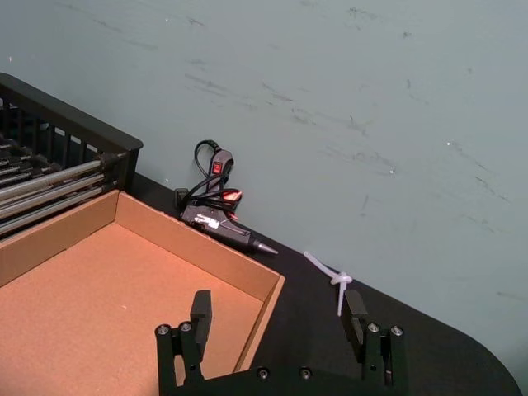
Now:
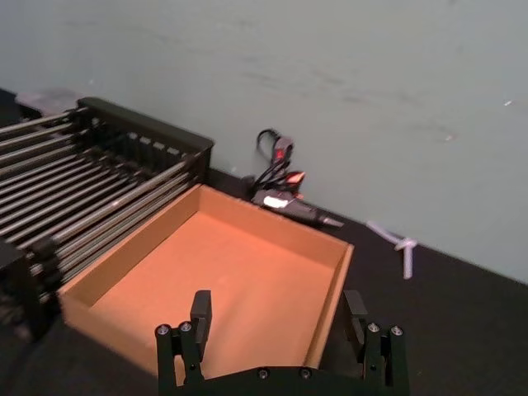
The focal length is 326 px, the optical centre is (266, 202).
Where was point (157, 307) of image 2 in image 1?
[28, 338]
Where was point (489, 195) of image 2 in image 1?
[424, 235]
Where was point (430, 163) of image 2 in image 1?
[371, 196]
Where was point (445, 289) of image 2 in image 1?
hidden
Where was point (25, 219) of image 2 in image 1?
out of view
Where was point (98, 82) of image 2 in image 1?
[17, 61]
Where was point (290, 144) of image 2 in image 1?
[230, 159]
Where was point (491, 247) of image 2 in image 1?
[422, 288]
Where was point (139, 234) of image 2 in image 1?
[23, 241]
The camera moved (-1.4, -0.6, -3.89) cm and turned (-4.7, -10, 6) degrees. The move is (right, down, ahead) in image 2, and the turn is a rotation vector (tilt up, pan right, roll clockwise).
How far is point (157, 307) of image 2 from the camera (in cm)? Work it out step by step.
In image 1: (28, 338)
Lens distortion: small
With the camera's turn undone = (28, 338) rotated by (4.7, 10, -6) degrees = (123, 314)
Parallax in x = 123 - 157 = -34 px
Pixels from centre = 123 - 266 = -143 px
Depth = (focal length · move right - pixels from centre · move ahead) / parallax = (326 · (-1.4) - (-143) · (-3.89)) / (-34) = (-456.4 - 556.27) / (-34) = -1012.67 / (-34) = 29.8 cm
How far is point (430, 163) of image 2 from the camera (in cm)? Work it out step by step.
In image 1: (371, 196)
Lens distortion: small
With the camera's turn undone = (371, 196) rotated by (4.7, 10, -6) degrees = (436, 153)
Parallax in y = 153 - 163 = -10 px
Pixels from centre = 153 - 202 = -49 px
Depth = (focal length · move down - pixels from centre · move ahead) / parallax = (326 · (-0.6) - (-49) · (-3.89)) / (-10) = (-195.6 - 190.61) / (-10) = -386.21 / (-10) = 38.6 cm
